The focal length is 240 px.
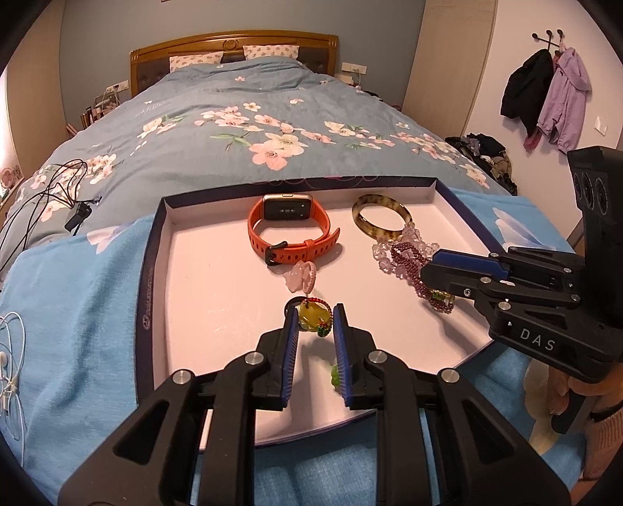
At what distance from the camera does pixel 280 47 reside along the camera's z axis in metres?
1.322

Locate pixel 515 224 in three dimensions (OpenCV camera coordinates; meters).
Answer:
(0.322, -0.043, 0.282)

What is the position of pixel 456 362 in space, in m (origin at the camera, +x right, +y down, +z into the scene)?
(0.101, 0.080, 0.136)

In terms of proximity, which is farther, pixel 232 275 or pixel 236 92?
pixel 236 92

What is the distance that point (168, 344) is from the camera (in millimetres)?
123

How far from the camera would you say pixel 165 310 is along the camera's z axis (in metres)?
0.138

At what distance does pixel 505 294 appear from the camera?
9.5 centimetres

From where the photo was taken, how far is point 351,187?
0.750ft

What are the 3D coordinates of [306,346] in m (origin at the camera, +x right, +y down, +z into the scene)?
(-0.005, 0.058, 0.138)

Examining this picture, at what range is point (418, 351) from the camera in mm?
142

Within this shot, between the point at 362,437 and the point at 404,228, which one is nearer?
the point at 362,437

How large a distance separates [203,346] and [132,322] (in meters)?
0.058

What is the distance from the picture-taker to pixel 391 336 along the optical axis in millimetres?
148

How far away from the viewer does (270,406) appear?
6.6cm

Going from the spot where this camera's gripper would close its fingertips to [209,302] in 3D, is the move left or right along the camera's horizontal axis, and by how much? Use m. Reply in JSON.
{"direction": "left", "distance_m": 0.070}

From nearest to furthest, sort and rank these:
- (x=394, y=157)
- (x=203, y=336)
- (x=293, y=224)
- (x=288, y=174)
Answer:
(x=203, y=336), (x=293, y=224), (x=288, y=174), (x=394, y=157)

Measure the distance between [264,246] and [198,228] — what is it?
7.0 cm

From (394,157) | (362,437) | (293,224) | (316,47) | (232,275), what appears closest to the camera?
(362,437)

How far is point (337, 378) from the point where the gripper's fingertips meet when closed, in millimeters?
39

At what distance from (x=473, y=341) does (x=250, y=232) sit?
0.193 meters

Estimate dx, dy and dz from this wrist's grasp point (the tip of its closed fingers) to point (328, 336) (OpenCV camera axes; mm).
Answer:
(9, 19, 13)

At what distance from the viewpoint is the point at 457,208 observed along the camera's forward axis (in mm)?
235

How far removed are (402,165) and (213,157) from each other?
0.414m

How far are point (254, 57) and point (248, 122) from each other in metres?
1.439

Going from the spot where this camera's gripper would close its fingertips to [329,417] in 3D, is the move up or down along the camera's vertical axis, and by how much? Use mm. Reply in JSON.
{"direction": "down", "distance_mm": 57}

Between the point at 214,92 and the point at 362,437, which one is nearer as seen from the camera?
the point at 362,437

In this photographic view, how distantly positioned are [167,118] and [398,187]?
2.227ft
